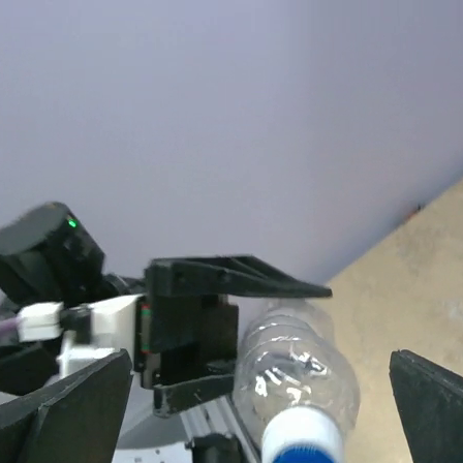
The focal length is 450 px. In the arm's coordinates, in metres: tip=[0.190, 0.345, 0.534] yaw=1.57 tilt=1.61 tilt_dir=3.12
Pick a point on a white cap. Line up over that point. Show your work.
White cap: at (303, 446)
Spot straight below the gripper: (304, 418)
Gap right in the picture: about -0.001 m
Gap up in the picture: about -0.012 m
Picture right, in the arm's axes = (cos(yaw), sin(yaw)) = (cos(1.57), sin(1.57)) = (0.001, 1.000)
Picture up, in the arm's axes = (-sin(yaw), cos(yaw)) = (-1.000, 0.001)
Move = gap right * picture right + gap up * picture up = -0.001 * (0.001, 1.000) + (-0.012) * (-1.000, 0.001) = (0.012, -0.001) m
Target = tip + move = (0.190, 0.345) + (0.012, -0.001) = (0.202, 0.344) m
Length of the move = sqrt(0.012^2 + (-0.001)^2) = 0.012 m
Already lined up (within 0.02 m)? 0.012 < 0.02, so yes
